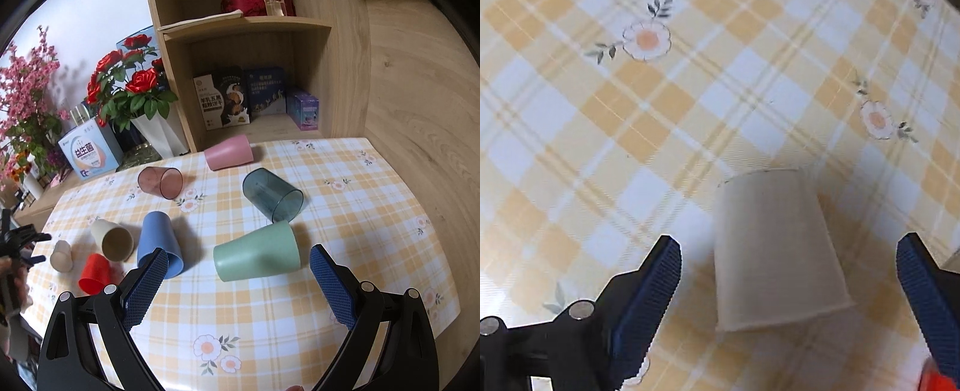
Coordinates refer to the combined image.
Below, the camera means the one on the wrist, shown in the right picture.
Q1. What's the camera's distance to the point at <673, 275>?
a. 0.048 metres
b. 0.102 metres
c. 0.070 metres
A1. b

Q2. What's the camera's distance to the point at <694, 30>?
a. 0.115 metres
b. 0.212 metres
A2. b

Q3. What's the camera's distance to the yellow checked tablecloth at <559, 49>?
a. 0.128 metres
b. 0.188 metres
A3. b

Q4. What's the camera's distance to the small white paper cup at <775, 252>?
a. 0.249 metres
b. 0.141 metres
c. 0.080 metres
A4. b

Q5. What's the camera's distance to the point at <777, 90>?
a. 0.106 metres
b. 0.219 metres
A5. b

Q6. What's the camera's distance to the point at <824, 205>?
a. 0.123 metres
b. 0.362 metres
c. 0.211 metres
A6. c

